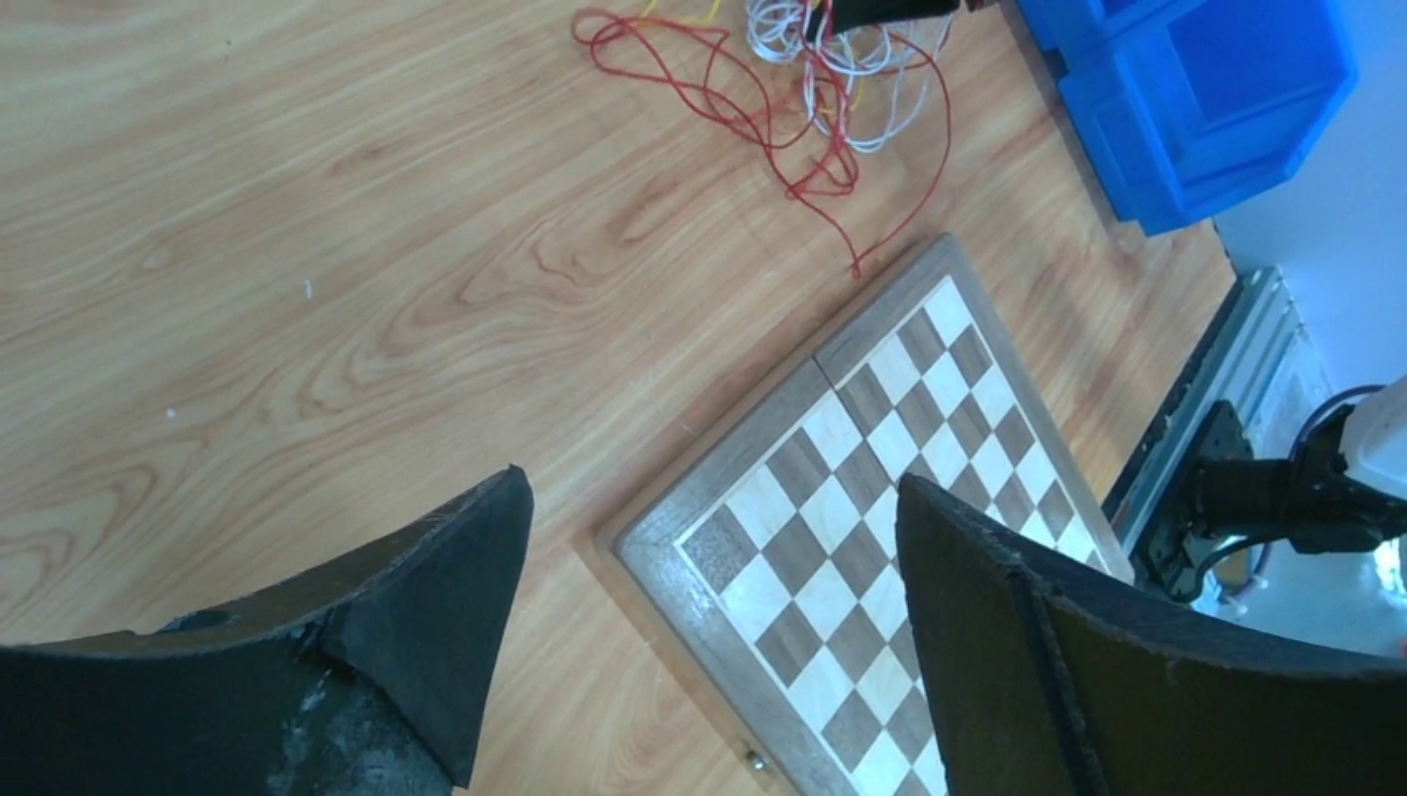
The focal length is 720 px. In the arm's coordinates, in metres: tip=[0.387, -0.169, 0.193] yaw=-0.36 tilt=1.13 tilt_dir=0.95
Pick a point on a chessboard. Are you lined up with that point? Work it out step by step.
Chessboard: at (754, 548)
Where the gripper would land if it went straight down: (504, 506)
Error right in the image ~ 0.114 m
Error up in the image ~ -0.017 m
Image right, in the arm's axes = (cos(yaw), sin(yaw)) = (cos(-0.36), sin(-0.36)) = (0.936, -0.352)
Image up, in the arm's axes = (-sin(yaw), cos(yaw)) = (0.352, 0.936)
Move = error right * image right + error up * image up = 0.114 * (0.936, -0.352) + (-0.017) * (0.352, 0.936) = (0.101, -0.056) m
Target = tip + move = (0.387, -0.169) + (0.101, -0.056) = (0.488, -0.225) m
Distance to move = sqrt(0.101**2 + (-0.056)**2) = 0.115 m
Lined up (within 0.02 m)? 0.115 >= 0.02, so no
